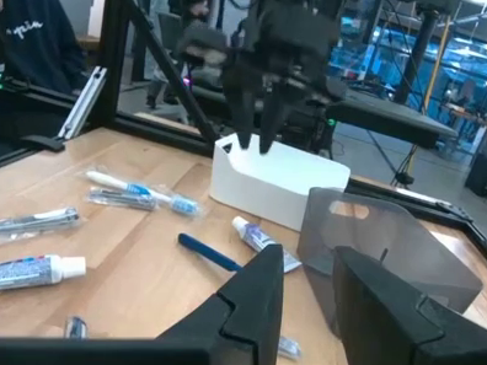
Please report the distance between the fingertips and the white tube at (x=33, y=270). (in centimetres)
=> 30.5 cm.
